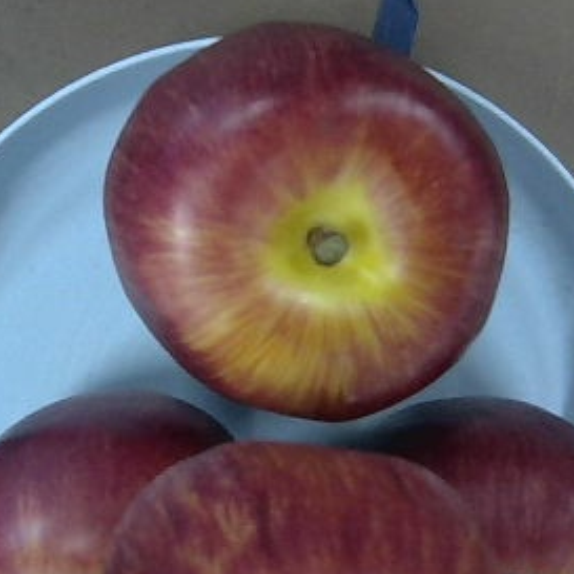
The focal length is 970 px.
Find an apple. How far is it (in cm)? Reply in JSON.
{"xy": [310, 192], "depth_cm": 16.8}
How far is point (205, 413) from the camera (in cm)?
22.7
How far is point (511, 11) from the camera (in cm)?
23.0
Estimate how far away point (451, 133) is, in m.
0.17
